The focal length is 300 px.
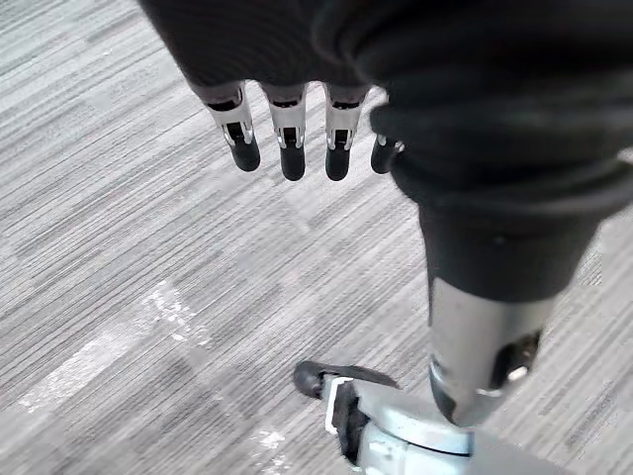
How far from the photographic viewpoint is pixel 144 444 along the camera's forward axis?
0.50 m

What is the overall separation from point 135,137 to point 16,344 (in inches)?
17.02

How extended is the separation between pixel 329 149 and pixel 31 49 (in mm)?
870

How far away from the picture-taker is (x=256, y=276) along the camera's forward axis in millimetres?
565

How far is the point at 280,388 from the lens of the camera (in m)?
0.53

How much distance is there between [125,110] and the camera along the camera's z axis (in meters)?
0.62

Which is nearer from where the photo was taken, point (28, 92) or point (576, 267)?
point (576, 267)

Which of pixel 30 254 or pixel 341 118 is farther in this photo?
pixel 30 254

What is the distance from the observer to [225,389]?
1.716 ft

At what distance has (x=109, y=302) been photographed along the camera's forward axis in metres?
0.54

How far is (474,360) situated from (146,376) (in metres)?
0.59

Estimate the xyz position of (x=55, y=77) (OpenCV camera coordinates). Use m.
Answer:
(-0.573, -0.358, 0.628)

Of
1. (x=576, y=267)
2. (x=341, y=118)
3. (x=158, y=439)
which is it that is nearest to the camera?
(x=576, y=267)

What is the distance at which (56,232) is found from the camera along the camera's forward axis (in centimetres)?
55.2

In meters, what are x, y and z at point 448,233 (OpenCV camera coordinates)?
(0.025, -0.003, 0.061)

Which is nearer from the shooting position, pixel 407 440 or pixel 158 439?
pixel 407 440

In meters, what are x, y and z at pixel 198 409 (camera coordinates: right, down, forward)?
(-0.219, 0.282, 0.516)

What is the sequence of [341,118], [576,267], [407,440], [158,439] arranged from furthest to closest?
[158,439], [407,440], [341,118], [576,267]

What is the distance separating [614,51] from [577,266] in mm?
41

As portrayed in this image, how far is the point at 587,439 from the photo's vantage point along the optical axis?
1.854 ft

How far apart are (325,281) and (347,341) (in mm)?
120

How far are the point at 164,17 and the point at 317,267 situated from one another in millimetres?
518

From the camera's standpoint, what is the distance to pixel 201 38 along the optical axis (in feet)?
0.27
